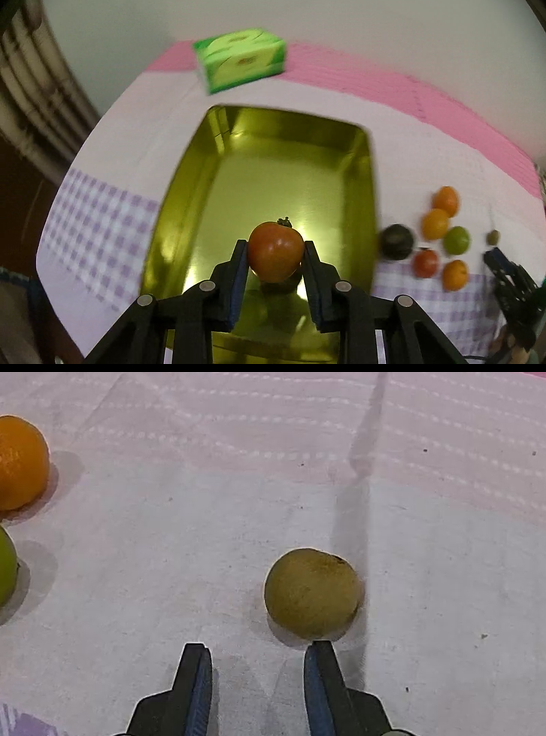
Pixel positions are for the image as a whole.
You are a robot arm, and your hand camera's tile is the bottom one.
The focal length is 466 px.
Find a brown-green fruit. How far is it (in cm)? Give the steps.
Pixel: (312, 593)
Edge pixels: (265, 581), (358, 610)
Size in the image = sqrt((358 - 265)^2 + (610 - 581)^2) = 97 px
Physical size: about 2.8 cm
Distance = focal length * physical size / size in the image = 466 * 2.8 / 97 = 13.5 cm
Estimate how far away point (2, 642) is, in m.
0.137
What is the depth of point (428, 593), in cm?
13.8
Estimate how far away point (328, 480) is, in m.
0.173
